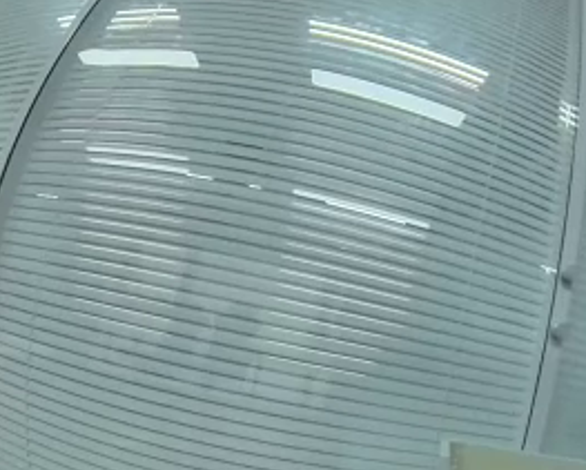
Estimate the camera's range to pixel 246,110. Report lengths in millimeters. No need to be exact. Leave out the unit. 630
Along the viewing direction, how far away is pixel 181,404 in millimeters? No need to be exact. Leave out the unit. 497
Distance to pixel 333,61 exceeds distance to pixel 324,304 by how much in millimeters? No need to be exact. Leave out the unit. 135
